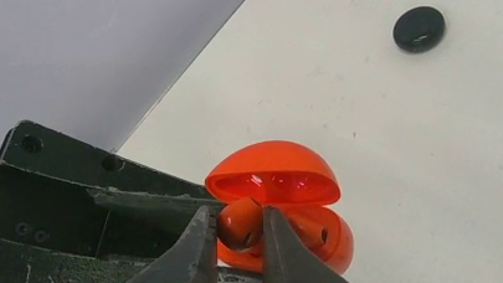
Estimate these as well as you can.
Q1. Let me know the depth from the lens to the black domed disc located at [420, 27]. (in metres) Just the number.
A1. 0.464

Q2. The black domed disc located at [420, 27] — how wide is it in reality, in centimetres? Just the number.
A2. 4.8

